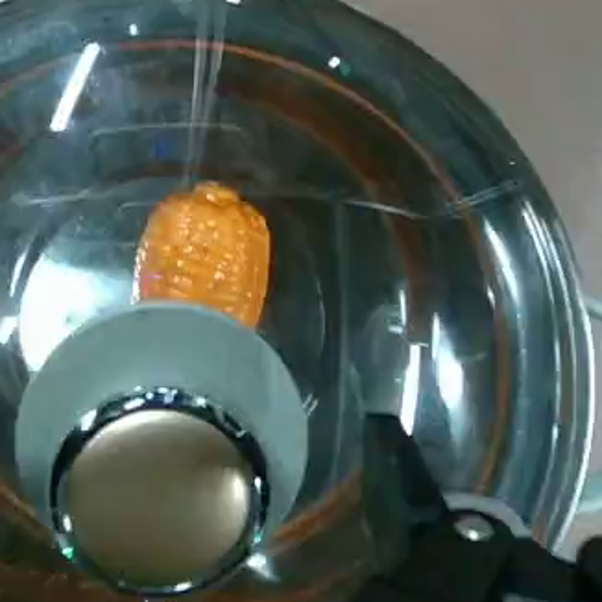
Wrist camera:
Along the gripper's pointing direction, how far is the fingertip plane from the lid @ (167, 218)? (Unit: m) 0.103 m
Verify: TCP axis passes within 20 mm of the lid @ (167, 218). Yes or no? no
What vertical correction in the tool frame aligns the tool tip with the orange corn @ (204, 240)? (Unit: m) up by 0.023 m
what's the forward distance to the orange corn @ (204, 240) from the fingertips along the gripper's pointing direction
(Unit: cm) 9.9 cm
